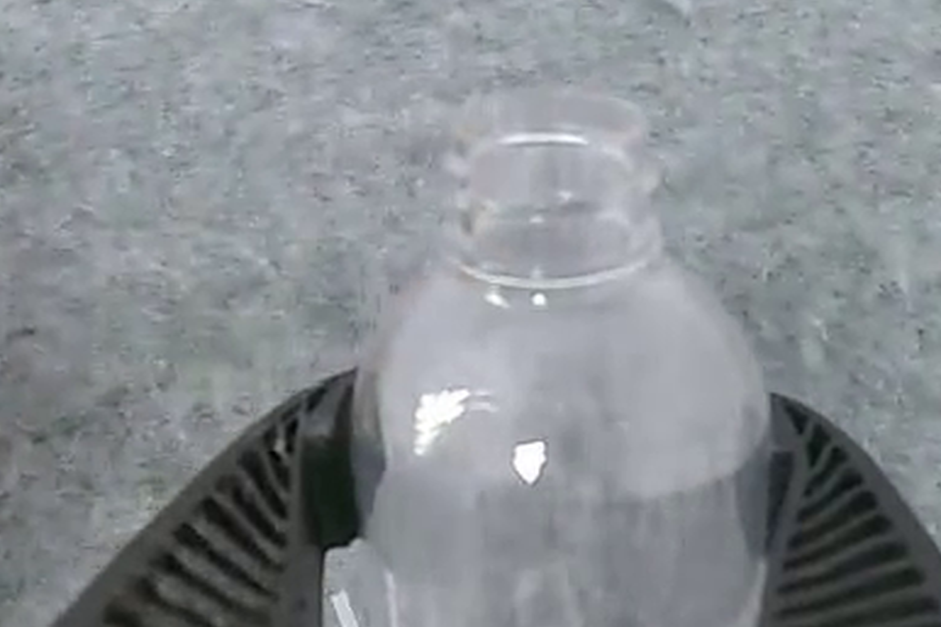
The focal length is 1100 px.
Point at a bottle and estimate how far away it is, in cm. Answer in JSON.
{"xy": [564, 396], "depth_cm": 11.9}
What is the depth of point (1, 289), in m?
0.258
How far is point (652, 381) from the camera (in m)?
0.120
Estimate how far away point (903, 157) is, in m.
0.291
